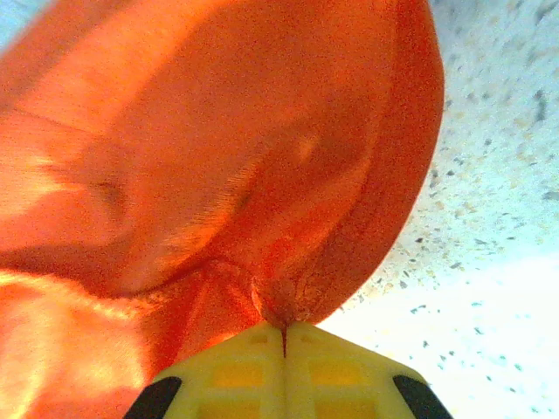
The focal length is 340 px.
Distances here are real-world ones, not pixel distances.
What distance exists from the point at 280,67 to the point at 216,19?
0.026 metres

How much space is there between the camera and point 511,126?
9.5 centimetres

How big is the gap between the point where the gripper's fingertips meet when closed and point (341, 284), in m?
0.027

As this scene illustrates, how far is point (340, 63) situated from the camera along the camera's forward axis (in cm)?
10.0

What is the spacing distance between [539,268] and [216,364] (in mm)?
96

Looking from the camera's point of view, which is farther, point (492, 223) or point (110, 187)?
point (110, 187)

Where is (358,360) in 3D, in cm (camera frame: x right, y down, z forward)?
(1.6, 3.0, 6.9)

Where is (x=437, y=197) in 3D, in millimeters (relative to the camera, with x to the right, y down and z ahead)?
(47, -5, 103)

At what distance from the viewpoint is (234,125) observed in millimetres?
109

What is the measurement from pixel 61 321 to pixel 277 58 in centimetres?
12.3

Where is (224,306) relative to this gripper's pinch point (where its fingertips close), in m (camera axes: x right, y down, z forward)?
(-0.020, -0.003, 0.023)

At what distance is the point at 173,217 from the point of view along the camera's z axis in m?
0.116

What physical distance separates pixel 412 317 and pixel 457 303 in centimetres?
1.4

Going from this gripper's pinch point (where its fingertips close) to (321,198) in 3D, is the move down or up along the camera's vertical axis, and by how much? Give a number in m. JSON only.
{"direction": "up", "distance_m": 0.039}

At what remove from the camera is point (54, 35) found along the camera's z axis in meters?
0.120

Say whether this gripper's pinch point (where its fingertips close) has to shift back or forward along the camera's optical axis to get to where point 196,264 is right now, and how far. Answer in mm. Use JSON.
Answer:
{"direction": "forward", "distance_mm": 24}

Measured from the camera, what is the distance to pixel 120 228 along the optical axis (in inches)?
4.82

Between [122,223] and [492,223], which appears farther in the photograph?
[122,223]

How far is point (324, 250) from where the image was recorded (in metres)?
0.106

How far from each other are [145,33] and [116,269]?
3.18 inches

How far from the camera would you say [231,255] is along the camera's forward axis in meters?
0.114

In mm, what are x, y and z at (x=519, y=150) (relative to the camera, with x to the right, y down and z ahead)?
(68, -18, 96)

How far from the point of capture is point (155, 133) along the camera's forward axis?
0.384 ft

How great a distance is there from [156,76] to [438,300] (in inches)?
4.65
